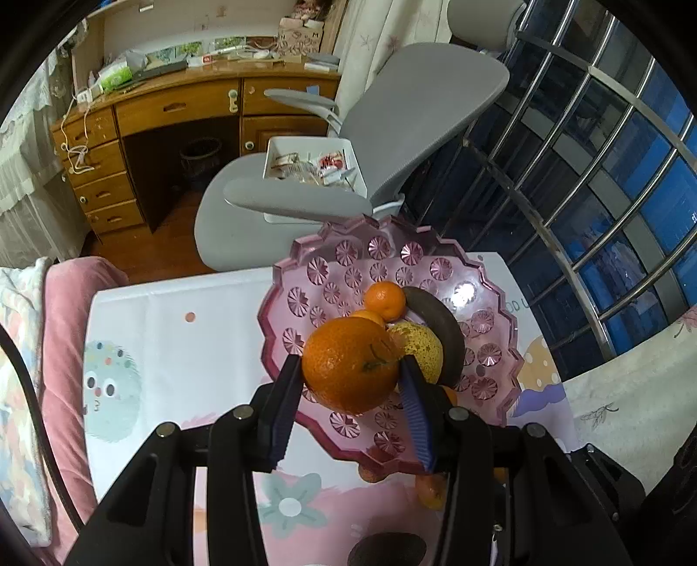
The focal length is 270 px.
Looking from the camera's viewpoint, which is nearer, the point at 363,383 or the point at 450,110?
the point at 363,383

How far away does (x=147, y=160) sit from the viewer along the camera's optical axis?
849 mm

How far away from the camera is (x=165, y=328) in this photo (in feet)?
0.809

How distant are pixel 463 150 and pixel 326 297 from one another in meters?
0.637

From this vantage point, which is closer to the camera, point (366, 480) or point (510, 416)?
point (366, 480)

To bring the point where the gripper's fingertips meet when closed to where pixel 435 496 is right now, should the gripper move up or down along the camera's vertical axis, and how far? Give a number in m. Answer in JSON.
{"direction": "down", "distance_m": 0.141}

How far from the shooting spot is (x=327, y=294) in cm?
28.4

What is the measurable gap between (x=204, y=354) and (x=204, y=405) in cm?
5.4

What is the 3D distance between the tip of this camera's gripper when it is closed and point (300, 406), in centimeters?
7.8

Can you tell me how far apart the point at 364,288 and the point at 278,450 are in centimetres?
25.5

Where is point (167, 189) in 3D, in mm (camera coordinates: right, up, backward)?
(-961, 567, -1123)

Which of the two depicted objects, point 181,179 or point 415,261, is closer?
point 415,261

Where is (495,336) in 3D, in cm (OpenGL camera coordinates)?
(17.1, -4.7, -27.5)

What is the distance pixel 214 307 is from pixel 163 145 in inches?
51.38

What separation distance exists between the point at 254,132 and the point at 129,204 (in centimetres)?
64.2

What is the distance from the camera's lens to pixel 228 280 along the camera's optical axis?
29.6 cm

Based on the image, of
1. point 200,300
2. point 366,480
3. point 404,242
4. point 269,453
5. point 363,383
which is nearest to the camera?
point 269,453

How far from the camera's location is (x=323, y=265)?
0.281 m

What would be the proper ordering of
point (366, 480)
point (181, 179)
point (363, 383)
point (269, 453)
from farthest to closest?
1. point (181, 179)
2. point (366, 480)
3. point (363, 383)
4. point (269, 453)

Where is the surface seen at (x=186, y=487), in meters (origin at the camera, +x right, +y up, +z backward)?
(-0.045, -0.054, -0.051)

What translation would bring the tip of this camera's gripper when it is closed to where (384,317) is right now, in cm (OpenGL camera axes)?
(3.9, 1.2, -15.0)

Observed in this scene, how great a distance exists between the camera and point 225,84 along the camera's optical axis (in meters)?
0.613

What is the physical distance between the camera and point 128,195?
80.0 cm

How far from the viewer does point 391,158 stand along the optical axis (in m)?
0.468

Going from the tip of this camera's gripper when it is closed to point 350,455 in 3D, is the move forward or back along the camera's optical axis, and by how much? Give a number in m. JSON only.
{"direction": "forward", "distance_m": 0.037}

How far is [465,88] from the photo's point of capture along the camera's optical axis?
31.5 cm

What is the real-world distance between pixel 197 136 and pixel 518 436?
5.242 feet
